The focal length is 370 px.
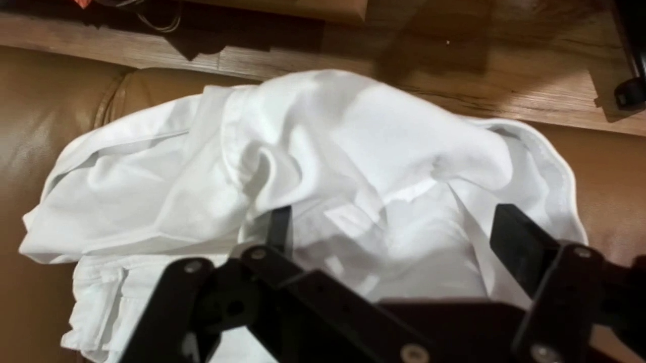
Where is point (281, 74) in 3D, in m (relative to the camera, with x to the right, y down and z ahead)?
(-0.089, -0.223, 0.765)

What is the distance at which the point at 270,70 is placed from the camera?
76.5cm

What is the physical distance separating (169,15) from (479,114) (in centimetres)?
61.1

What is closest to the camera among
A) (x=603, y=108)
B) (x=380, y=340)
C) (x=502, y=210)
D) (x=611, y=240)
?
(x=380, y=340)

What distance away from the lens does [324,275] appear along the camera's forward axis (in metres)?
0.098

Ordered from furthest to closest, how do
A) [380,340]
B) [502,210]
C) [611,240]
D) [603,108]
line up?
[603,108], [611,240], [502,210], [380,340]

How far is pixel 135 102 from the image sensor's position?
0.316 metres

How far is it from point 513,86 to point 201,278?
0.800m

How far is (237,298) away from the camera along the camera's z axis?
11.3cm

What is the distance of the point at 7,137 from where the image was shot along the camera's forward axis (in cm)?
31.7

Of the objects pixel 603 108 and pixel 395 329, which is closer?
pixel 395 329

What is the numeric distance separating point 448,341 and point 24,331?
420 millimetres

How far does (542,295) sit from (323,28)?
2.450 ft

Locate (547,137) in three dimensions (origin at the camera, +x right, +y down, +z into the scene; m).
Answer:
(0.197, -0.040, 0.328)

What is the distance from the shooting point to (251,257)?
4.42 inches

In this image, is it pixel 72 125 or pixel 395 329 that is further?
pixel 72 125

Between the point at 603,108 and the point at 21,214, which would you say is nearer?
the point at 21,214

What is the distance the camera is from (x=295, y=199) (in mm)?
170

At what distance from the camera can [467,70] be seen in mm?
750

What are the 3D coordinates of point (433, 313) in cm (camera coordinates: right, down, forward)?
(2.7, 3.3, 9.2)

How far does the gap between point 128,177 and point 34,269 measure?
180 millimetres

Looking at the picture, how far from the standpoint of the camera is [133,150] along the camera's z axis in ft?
0.814

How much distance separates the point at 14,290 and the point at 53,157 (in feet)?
0.437
